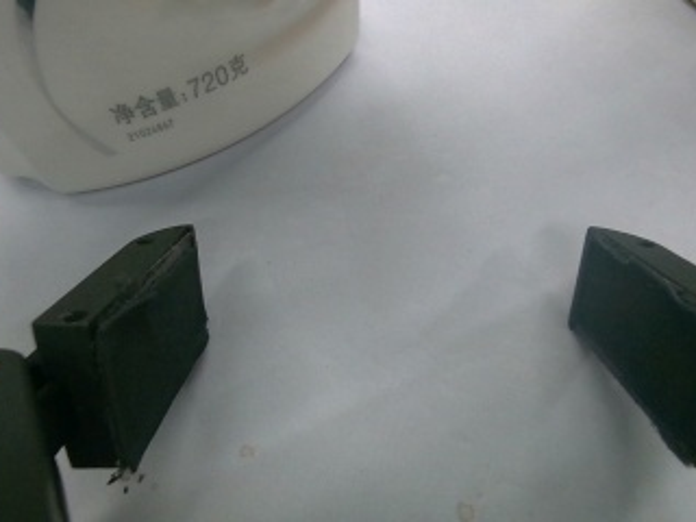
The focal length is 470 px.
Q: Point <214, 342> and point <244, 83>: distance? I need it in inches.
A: 2.2 in
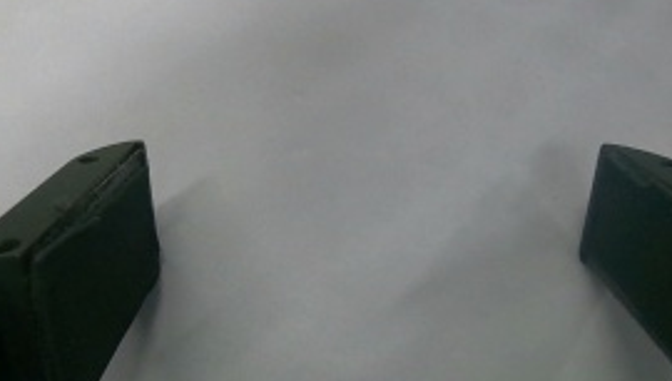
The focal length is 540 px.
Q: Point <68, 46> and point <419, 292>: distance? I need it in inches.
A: 3.7 in
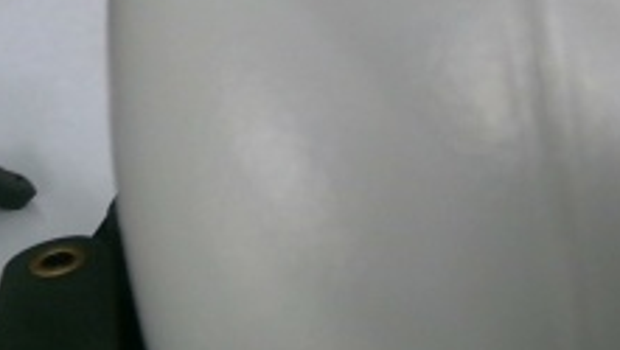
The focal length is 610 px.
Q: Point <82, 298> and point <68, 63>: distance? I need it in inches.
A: 14.3 in
